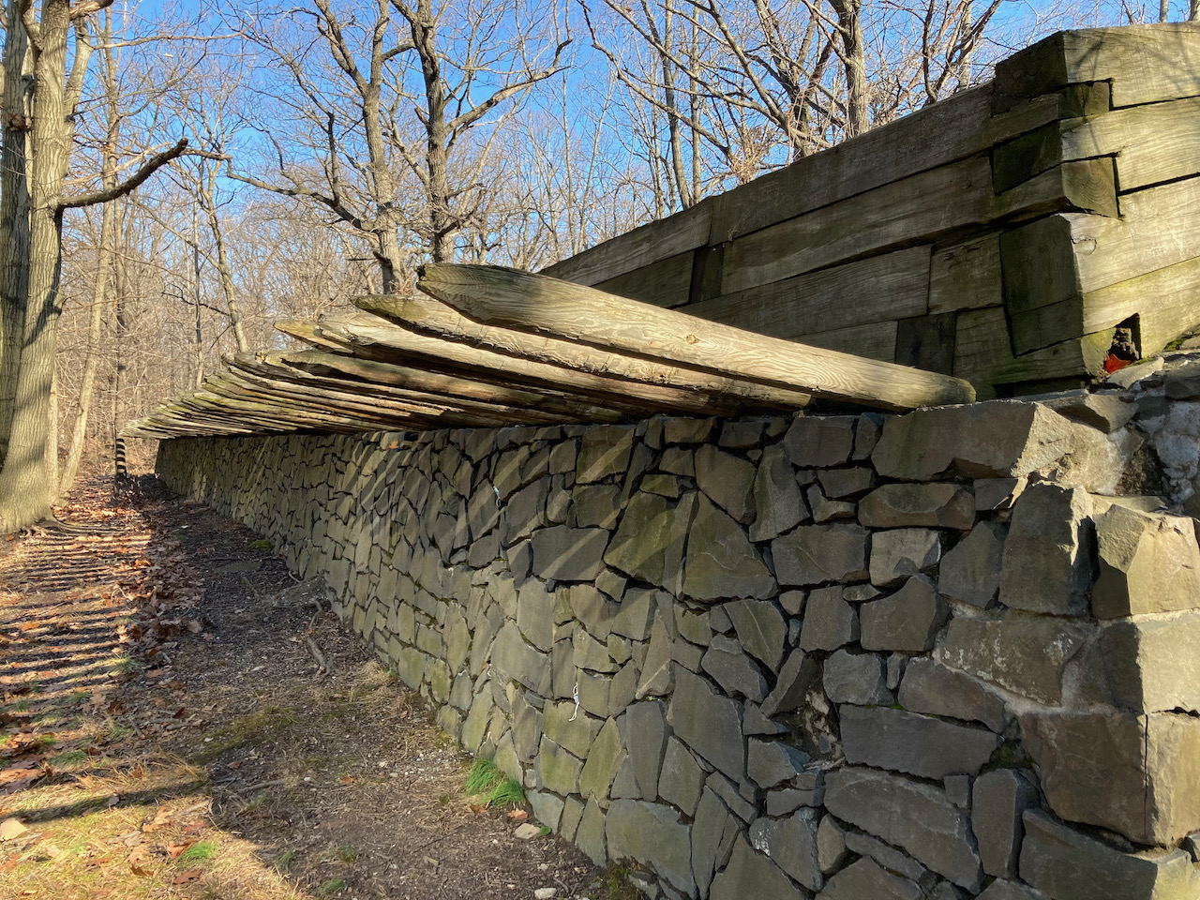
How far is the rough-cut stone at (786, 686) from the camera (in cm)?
264.3
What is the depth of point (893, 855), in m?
2.35
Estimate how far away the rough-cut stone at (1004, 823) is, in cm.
198.5
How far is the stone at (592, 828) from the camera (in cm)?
351.7
